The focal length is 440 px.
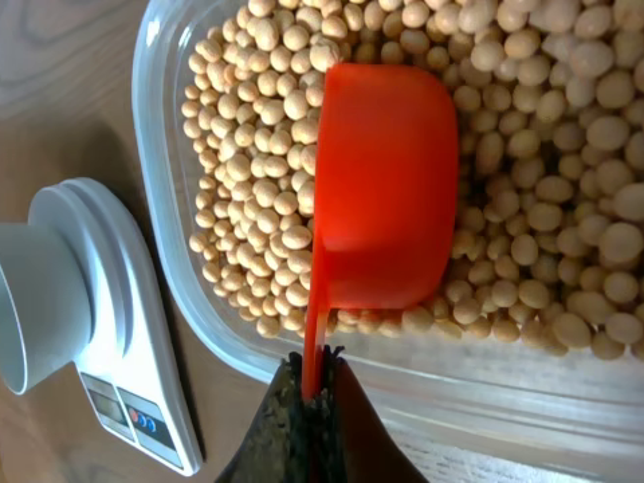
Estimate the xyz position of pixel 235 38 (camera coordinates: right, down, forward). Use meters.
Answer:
(-0.025, -0.059, 0.125)

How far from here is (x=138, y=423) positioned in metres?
0.329

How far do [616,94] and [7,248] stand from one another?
295mm

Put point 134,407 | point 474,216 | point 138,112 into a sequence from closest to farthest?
point 474,216
point 138,112
point 134,407

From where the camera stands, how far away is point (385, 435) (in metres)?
0.066

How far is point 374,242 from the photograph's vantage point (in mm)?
92

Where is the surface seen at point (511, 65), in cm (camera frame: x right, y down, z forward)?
(3.8, -3.6, 9.0)

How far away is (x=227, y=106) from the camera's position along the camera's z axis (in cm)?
13.0

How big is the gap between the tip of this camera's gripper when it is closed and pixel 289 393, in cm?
1.8

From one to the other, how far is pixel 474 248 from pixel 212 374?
22.3 centimetres

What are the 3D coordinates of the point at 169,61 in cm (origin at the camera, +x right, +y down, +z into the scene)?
(-4.6, -5.5, 12.9)

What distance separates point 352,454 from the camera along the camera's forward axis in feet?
0.199

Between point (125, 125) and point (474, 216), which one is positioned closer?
point (474, 216)

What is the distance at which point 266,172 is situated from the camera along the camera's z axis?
0.126 m

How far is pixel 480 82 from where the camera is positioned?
0.095 metres

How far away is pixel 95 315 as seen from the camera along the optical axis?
11.21 inches

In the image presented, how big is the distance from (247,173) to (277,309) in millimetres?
42

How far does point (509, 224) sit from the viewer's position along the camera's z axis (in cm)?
10.1

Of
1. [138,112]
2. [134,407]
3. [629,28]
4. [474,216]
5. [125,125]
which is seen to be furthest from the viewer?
[134,407]

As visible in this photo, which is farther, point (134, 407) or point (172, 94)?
point (134, 407)

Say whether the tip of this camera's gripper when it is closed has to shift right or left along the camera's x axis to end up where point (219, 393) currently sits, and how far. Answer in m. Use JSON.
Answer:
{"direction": "left", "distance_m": 0.062}

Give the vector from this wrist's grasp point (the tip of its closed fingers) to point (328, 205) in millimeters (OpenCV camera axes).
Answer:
(6, -42, -4)

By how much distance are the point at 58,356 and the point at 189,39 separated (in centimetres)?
23.3

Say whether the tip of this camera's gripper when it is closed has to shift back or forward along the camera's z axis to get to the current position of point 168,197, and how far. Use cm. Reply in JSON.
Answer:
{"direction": "forward", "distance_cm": 4.5}

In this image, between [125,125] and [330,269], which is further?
[125,125]

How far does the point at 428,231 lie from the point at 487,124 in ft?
0.092
